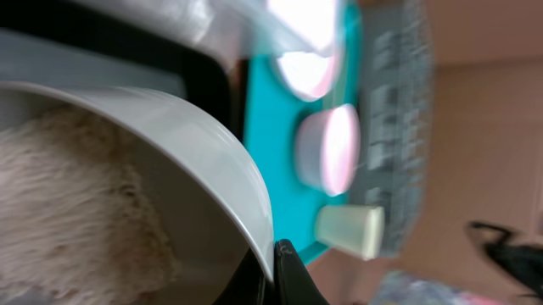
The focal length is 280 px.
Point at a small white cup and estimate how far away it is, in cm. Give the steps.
Location: (349, 225)
Endpoints: (348, 253), (350, 205)
Size in the image = √((350 - 348)² + (253 - 205)²) = 48 px
Actual size ≈ 7.1 cm
Depth = focal length · actual size / size in the image = 280 · 7.1 / 48 = 41.4 cm
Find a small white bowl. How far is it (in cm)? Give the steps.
Location: (328, 130)
Endpoints: (327, 110), (327, 194)
Size in the image = 194 - 110 = 84 px
Actual size ≈ 10.5 cm
Depth = focal length · actual size / size in the image = 280 · 10.5 / 84 = 35.0 cm
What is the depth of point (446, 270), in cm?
95.5
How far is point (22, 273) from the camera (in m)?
0.10
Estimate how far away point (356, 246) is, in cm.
39.2
